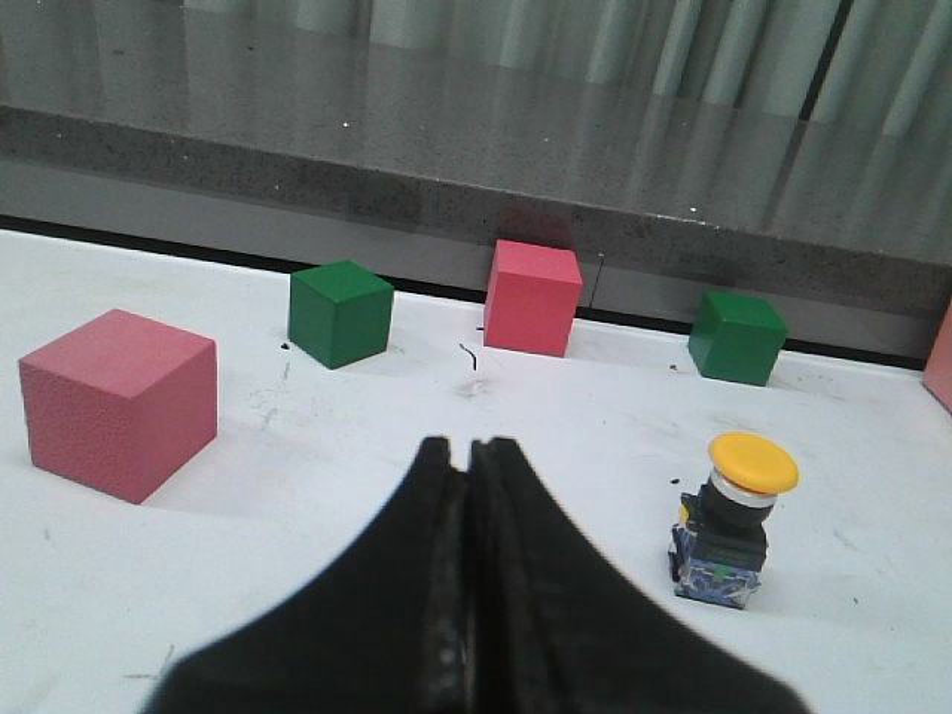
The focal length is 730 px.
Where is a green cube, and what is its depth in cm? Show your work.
Position in the image: (342, 305)
Edge pixels: (338, 367), (343, 262)
Size in the image = sqrt((343 - 338)^2 + (367 - 262)^2) = 105 px
Actual size: about 7.0 cm
Depth = focal length * actual size / size in the image = 730 * 7.0 / 105 = 48.7 cm
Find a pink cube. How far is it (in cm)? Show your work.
Position in the image: (121, 393)
Edge pixels: (19, 371), (214, 434)
Size in the image = sqrt((214 - 19)^2 + (434 - 371)^2) = 205 px
Actual size: about 9.4 cm
Depth = focal length * actual size / size in the image = 730 * 9.4 / 205 = 33.5 cm
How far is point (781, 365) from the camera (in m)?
0.57
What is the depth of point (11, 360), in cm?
41.9
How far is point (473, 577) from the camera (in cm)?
10.0
